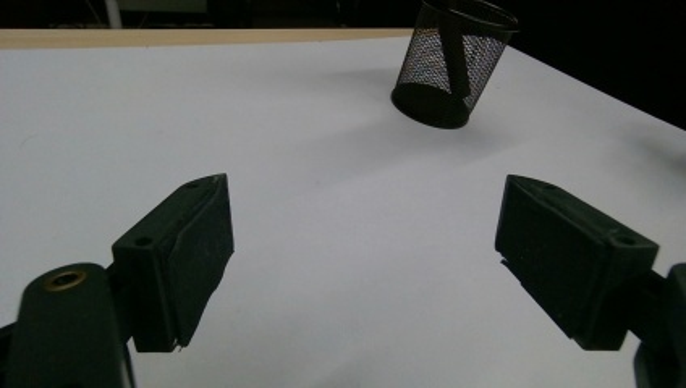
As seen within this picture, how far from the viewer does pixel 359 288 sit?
0.598ft

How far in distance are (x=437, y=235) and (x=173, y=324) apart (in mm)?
181

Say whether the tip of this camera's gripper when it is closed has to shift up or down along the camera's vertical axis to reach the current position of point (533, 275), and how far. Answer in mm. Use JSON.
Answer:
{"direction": "down", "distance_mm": 19}

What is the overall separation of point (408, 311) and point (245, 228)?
0.321 feet

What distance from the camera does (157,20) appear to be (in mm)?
1539

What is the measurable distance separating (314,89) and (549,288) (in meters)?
0.296

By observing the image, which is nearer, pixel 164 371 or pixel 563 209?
pixel 563 209

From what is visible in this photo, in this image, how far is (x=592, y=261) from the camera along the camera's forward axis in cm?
7.1

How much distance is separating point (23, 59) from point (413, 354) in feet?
1.133

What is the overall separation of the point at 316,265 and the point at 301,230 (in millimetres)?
26

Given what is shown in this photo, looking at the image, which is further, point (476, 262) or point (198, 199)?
point (476, 262)

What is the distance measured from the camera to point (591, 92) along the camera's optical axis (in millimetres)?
540

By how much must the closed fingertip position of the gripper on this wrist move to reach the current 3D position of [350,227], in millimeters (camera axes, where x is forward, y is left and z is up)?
(102, 5, -18)

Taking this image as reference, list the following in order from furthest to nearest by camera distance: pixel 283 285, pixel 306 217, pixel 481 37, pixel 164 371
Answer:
pixel 481 37, pixel 306 217, pixel 283 285, pixel 164 371

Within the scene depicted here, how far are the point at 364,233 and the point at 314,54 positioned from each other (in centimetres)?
27.5

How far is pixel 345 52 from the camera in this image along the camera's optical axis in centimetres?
43.3

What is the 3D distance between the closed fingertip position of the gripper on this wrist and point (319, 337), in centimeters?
8.0

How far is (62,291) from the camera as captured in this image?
61 mm

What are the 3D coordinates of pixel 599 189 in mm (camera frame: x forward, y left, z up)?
(317, -233, 4)

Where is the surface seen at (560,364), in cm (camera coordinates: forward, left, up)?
(17.5, -10.9, -8.6)

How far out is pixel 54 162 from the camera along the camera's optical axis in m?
0.198

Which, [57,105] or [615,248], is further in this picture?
[57,105]

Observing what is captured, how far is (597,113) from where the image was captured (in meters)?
0.473

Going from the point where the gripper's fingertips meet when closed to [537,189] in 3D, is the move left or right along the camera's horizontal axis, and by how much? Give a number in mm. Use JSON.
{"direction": "right", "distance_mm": 41}

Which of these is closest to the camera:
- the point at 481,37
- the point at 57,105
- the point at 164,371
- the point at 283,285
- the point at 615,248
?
the point at 615,248

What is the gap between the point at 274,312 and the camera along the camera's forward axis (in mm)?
162

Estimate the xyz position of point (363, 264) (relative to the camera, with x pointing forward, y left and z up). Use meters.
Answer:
(0.195, -0.011, -0.039)
